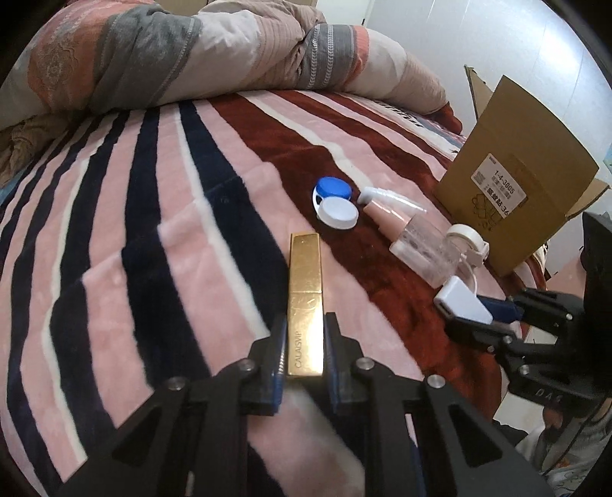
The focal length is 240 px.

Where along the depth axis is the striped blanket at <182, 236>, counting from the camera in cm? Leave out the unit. 14.3
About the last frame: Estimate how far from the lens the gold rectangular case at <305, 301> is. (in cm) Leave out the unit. 11.8
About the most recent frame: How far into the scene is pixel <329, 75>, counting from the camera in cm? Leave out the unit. 47.9
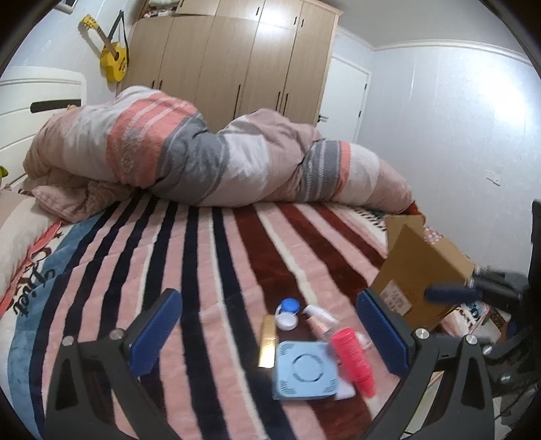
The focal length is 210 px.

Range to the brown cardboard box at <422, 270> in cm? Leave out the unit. 22.8
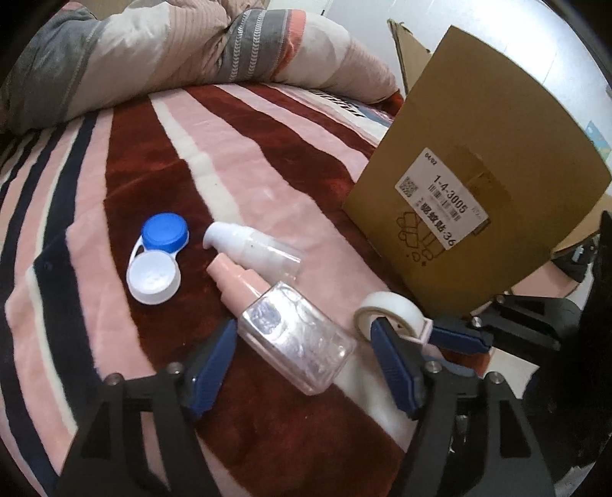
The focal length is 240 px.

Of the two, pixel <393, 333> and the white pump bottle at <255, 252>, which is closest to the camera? pixel <393, 333>
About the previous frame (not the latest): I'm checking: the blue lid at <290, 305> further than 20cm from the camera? yes
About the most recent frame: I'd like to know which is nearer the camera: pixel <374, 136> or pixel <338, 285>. pixel <338, 285>
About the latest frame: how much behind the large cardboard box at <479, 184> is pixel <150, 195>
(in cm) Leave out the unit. 3.9
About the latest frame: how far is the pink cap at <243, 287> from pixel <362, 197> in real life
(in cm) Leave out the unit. 11.9
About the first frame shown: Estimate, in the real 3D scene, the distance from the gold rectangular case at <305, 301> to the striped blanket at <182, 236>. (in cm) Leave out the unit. 9.4
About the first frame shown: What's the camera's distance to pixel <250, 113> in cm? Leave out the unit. 32.4
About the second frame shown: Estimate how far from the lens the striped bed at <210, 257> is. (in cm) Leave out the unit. 41.9
